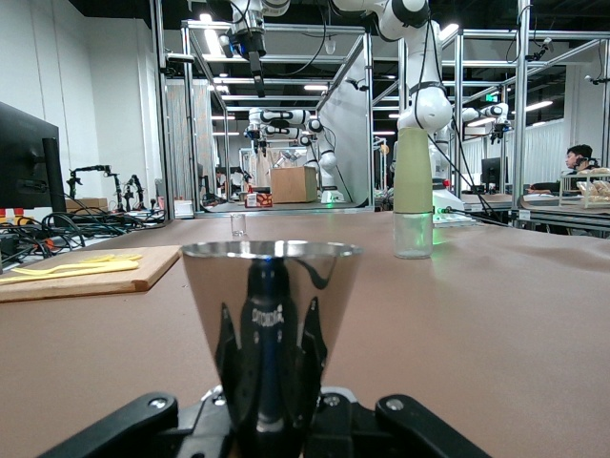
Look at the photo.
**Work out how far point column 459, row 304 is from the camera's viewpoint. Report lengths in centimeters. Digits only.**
40.6

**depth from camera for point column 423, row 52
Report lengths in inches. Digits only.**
37.6

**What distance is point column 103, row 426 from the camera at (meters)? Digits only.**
0.103

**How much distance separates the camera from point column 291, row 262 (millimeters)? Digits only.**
82

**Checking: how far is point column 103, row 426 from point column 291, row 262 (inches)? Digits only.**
3.0

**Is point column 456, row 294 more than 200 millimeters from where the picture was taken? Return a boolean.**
true

